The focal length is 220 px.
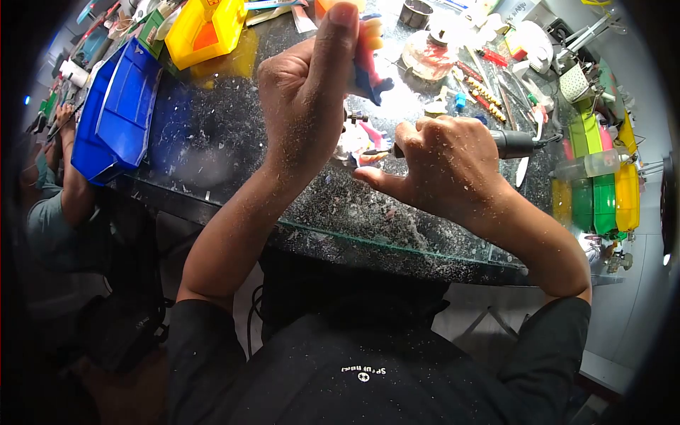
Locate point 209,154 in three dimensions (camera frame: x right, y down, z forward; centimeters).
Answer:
(-18.1, -7.1, 24.1)

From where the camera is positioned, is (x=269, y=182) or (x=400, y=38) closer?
(x=269, y=182)

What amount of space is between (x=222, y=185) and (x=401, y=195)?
21.2 centimetres

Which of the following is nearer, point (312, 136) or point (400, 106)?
point (312, 136)

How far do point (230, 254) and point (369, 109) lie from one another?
0.234 meters

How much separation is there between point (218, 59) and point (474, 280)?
0.517 meters

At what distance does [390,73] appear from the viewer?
0.297 meters

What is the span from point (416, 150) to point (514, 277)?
0.957 ft

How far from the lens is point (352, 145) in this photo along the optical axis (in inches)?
8.43

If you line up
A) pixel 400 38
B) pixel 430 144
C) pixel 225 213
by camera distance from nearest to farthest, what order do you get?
pixel 430 144 < pixel 225 213 < pixel 400 38

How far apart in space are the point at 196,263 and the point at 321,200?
161 mm

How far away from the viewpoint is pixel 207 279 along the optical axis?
0.186m

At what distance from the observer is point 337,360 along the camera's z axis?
207 mm

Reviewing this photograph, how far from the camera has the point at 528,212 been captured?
138mm

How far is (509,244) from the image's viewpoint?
0.152 meters

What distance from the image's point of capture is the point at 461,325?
1016mm

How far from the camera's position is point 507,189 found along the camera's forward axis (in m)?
0.141

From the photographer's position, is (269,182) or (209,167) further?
(209,167)

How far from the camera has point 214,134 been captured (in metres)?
0.242

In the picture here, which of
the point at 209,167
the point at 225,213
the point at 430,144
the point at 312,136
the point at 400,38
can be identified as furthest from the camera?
the point at 400,38

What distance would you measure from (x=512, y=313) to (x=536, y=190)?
5.071 feet

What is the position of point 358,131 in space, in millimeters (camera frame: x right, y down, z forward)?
(13, -80, 222)

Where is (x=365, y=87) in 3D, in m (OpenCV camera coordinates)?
(0.011, -0.069, 0.112)
